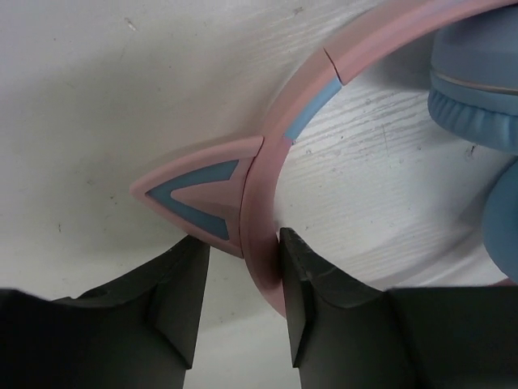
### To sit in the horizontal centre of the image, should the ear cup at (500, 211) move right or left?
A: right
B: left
B

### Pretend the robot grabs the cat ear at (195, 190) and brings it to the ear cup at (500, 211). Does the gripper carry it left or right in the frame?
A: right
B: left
A

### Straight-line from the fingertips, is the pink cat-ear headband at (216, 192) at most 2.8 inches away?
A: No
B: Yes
B

